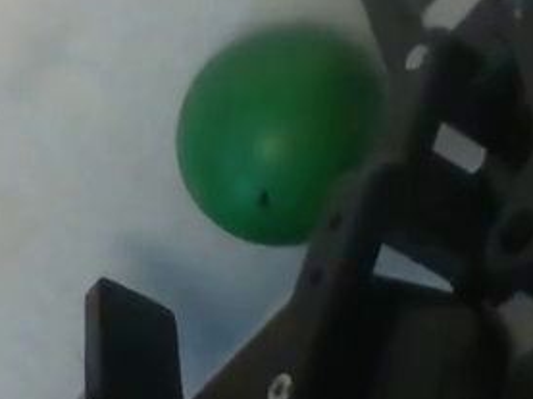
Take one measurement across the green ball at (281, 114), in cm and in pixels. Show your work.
Physical span ≈ 4.4 cm
Edge pixels: (211, 218), (336, 33)
Apparent span = √((336 - 211)² + (218 - 33)²) = 223 px
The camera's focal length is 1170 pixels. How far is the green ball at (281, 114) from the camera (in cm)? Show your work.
Distance = focal length × physical span / apparent span = 1170 × 4.4 / 223 = 23.1 cm
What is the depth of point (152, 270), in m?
0.299
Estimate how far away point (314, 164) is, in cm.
22.2
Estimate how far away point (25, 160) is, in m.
0.277
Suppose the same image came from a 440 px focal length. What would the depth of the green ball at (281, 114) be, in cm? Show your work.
Distance = focal length × physical span / apparent span = 440 × 4.4 / 223 = 8.7 cm
